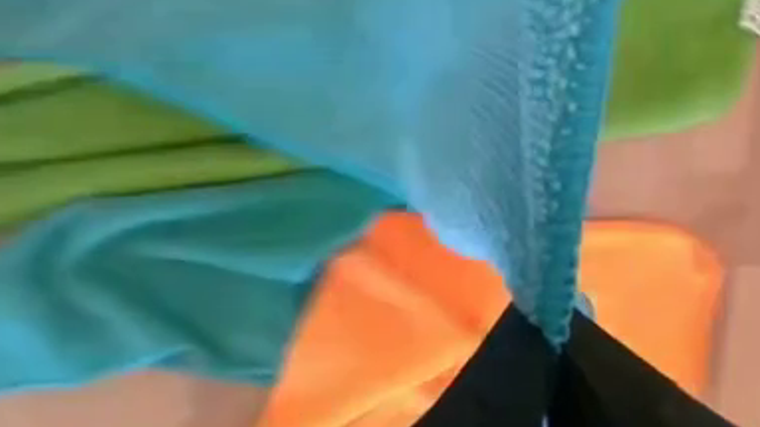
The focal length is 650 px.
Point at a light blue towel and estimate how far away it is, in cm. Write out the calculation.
Position in the image: (159, 279)
Endpoints: (97, 199), (120, 372)
Apparent span = sqrt((120 - 97)^2 + (372 - 199)^2) = 175 px
True span: about 7.8 cm
Distance = focal length * true span / apparent span = 650 * 7.8 / 175 = 29.0 cm
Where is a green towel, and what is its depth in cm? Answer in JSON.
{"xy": [40, 138], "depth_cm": 28.3}
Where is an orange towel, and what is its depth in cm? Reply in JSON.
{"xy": [411, 302], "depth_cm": 29.4}
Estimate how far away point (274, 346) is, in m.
0.306
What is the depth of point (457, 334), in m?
0.295
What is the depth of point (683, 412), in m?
0.071
